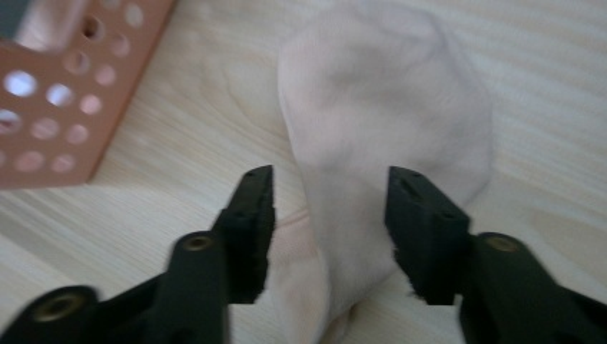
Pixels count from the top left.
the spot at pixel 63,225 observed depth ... 17 centimeters
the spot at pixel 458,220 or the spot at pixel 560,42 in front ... the spot at pixel 458,220
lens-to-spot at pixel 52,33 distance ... 11 centimeters
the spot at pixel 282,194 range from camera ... 15 centimeters
